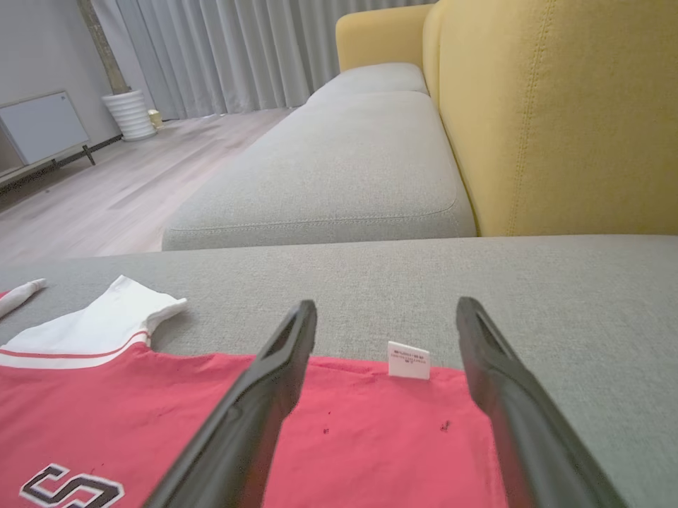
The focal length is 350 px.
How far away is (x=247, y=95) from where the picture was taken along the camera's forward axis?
3.71 meters

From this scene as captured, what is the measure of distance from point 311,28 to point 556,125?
137.74 inches

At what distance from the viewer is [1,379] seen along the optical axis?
0.969 feet

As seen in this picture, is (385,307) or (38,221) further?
(38,221)

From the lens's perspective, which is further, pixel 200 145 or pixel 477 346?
pixel 200 145

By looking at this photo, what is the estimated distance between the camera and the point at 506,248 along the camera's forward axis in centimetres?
36.2

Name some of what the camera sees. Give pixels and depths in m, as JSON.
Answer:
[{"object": "white label", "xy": [409, 360], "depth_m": 0.215}, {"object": "red cloth", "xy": [381, 437], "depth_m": 0.189}]

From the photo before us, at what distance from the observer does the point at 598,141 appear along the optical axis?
0.39 metres

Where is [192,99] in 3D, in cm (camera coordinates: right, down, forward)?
(-146.6, -155.3, 381.2)

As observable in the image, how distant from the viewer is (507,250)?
1.175 feet

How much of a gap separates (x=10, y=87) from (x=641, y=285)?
339.8 cm

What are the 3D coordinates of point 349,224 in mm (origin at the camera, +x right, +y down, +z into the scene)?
(19, -47, 567)

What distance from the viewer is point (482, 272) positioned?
0.32 meters

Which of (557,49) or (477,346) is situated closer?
(477,346)

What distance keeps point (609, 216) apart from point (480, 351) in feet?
1.59

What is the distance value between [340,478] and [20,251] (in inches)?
75.29

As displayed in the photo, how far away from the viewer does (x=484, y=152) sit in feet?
1.79

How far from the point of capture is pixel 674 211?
414 millimetres
